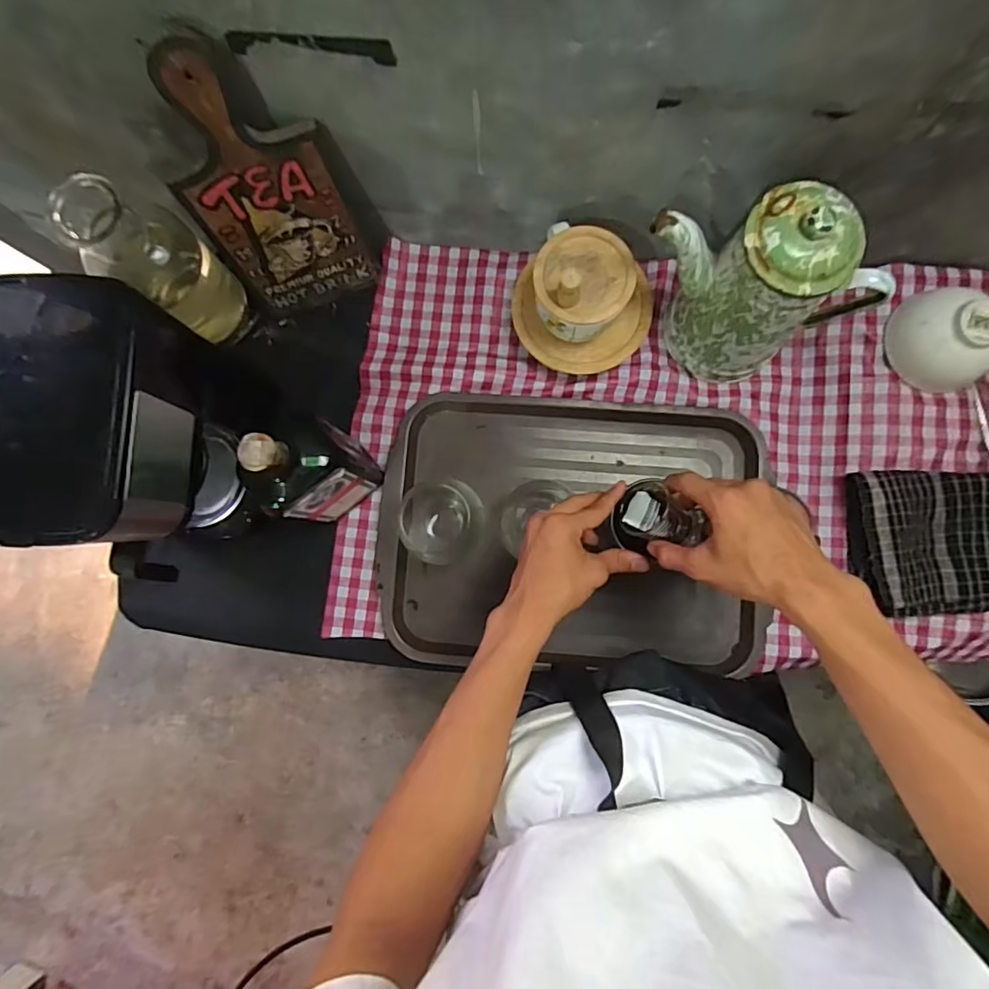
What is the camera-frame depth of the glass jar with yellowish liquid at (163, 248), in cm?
56.0
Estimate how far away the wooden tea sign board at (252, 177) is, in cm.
51.6
